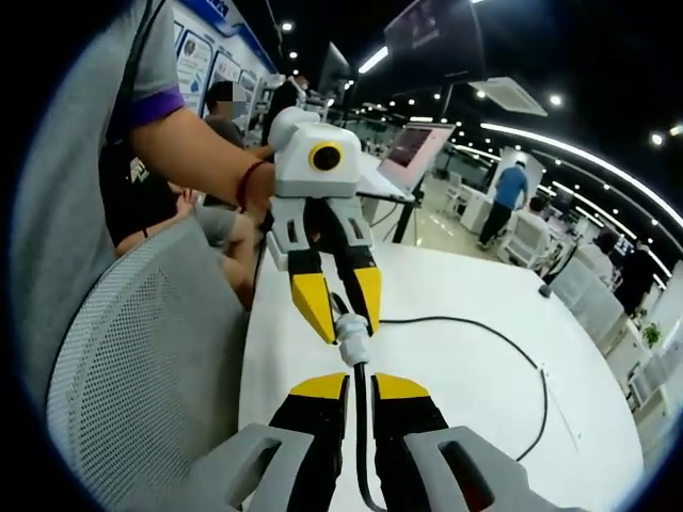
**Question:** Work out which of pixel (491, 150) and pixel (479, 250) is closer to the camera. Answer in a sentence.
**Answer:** Out of pixel (491, 150) and pixel (479, 250), closest to the camera is pixel (479, 250).

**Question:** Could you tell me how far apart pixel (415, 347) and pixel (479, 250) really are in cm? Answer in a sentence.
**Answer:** A straight line from pixel (415, 347) to pixel (479, 250) would be 342.1 cm long.

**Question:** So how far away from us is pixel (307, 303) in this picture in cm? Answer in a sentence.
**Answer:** The z-distance from the camera to pixel (307, 303) is 15.4 cm.

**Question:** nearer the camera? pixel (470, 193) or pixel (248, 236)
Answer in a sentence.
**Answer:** Looking at pixel (470, 193) and pixel (248, 236), the camera sits closer to pixel (248, 236).

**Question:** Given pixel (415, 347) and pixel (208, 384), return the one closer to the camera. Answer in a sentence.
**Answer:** From the camera's viewpoint, the closer of pixel (415, 347) and pixel (208, 384) is pixel (208, 384).

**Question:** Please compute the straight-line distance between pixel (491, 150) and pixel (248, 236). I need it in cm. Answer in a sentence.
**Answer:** Pixel (248, 236) lies at a distance from pixel (491, 150) of about 631.8 cm.

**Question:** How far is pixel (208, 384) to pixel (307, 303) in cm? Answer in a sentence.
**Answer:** As the crow flies, pixel (208, 384) to pixel (307, 303) is 18.1 cm.

